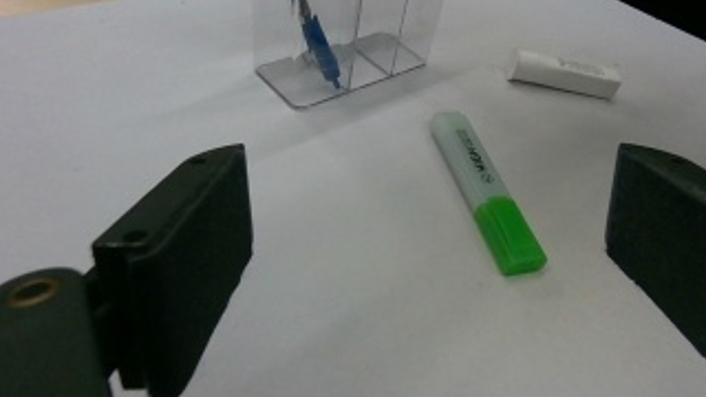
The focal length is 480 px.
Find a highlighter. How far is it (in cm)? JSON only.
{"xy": [484, 188], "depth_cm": 27.4}
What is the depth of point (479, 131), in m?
0.337
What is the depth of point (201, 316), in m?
0.074
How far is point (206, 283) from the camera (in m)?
0.075
